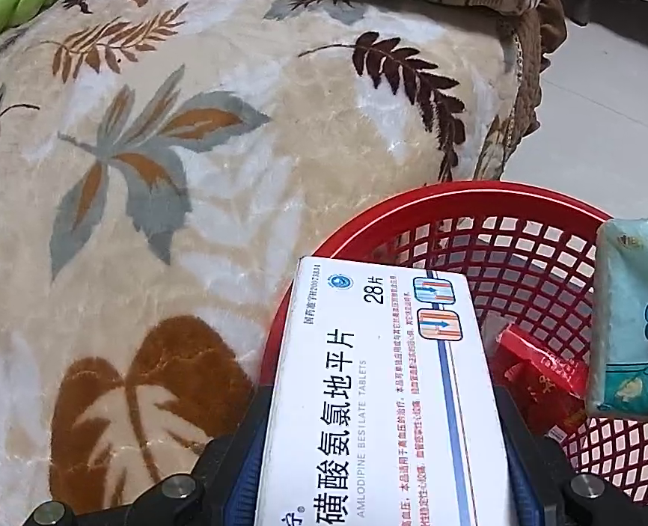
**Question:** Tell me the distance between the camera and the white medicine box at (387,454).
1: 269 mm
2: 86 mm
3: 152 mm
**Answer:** 2

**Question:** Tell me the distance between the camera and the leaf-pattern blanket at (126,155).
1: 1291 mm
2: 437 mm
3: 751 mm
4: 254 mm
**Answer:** 4

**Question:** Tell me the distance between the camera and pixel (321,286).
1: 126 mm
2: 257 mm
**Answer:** 1

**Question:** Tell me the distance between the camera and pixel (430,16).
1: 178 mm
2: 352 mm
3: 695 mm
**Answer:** 2

